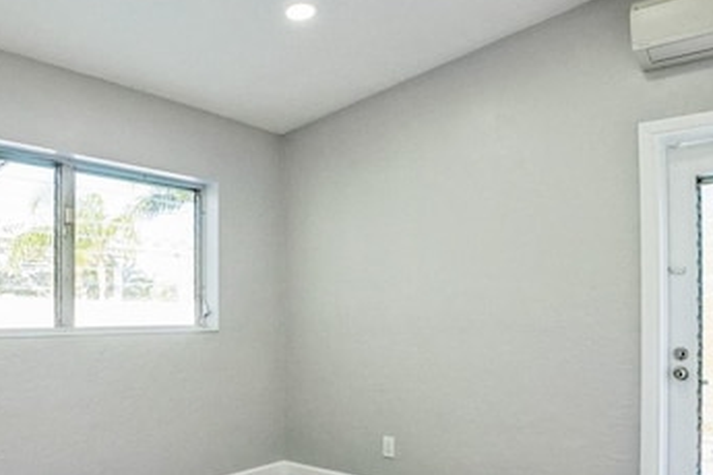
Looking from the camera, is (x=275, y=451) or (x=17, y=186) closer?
(x=17, y=186)

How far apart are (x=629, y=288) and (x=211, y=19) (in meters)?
2.42

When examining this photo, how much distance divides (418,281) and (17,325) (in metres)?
2.29

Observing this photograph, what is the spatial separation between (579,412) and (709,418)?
0.57m

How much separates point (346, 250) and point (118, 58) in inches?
71.6

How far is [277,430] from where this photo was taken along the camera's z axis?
4.34 metres

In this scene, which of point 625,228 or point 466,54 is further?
point 466,54

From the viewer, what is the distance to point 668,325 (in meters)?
3.07

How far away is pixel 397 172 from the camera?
3995mm

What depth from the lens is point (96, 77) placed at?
3.46 metres

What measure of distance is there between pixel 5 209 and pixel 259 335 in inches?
72.8

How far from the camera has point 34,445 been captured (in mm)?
2936

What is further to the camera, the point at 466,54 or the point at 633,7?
the point at 466,54

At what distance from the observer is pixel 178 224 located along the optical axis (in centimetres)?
402

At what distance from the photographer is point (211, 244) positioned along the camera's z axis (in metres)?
4.09

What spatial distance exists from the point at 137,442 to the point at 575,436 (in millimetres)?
2445

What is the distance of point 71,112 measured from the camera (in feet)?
10.9

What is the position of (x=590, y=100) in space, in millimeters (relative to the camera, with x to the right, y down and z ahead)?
(1185, -684, 3319)

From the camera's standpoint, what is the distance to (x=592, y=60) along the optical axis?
3336 millimetres

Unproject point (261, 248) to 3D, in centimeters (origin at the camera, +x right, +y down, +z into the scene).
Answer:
(-69, 9, 438)

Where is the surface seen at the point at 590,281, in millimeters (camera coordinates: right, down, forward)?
(1188, 241, 3205)
